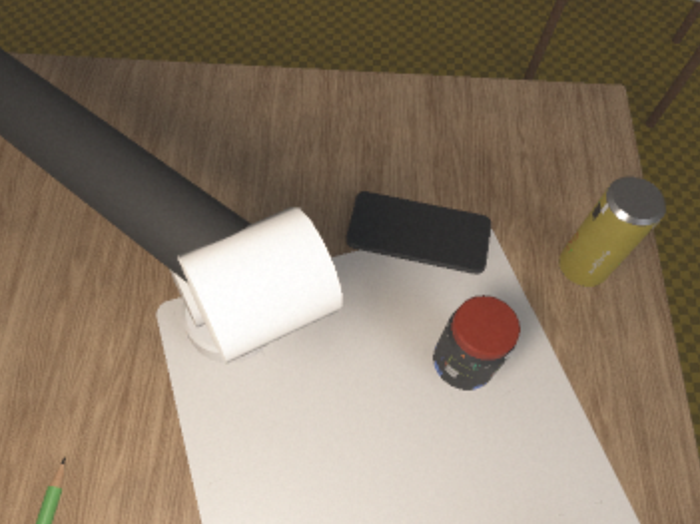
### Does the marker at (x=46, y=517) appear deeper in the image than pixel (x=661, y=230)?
No.

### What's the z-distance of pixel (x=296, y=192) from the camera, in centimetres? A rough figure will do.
77 centimeters.

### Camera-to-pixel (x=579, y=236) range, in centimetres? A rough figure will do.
69 centimeters.

